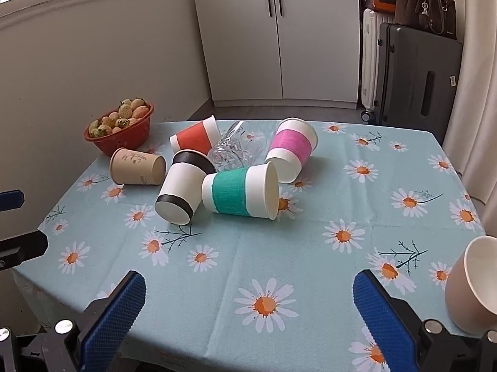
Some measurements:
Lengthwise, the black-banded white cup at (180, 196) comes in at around 10.9 cm.
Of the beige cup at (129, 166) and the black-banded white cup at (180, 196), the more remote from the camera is the beige cup.
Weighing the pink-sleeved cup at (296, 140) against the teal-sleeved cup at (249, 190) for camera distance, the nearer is the teal-sleeved cup.
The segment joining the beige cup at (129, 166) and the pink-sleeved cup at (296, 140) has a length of 28.1 cm.
